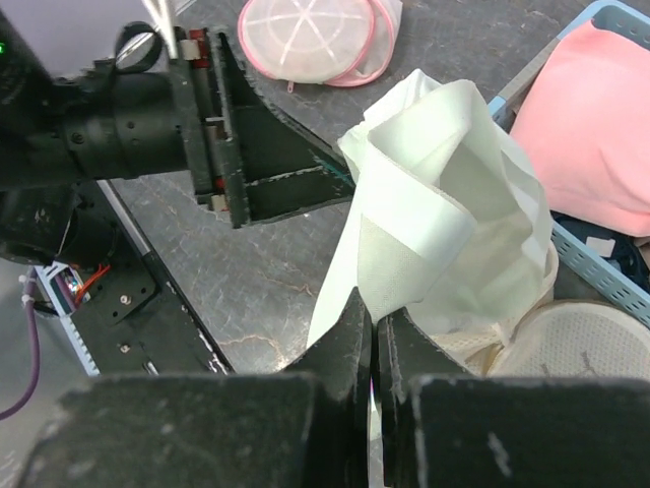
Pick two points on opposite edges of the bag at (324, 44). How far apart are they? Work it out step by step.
Physical size ≈ 17.8 cm
Edges: (241, 44), (393, 44)
Size in the image = 393 − 241 = 152 px
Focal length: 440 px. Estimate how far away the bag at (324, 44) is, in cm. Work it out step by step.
Distance = focal length × physical size ÷ size in the image = 440 × 17.8 ÷ 152 = 51.5 cm
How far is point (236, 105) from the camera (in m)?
0.22
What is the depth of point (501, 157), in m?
0.16
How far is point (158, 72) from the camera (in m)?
0.24
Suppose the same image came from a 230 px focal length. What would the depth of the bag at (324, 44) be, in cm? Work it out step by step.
Distance = focal length × physical size ÷ size in the image = 230 × 17.8 ÷ 152 = 26.9 cm
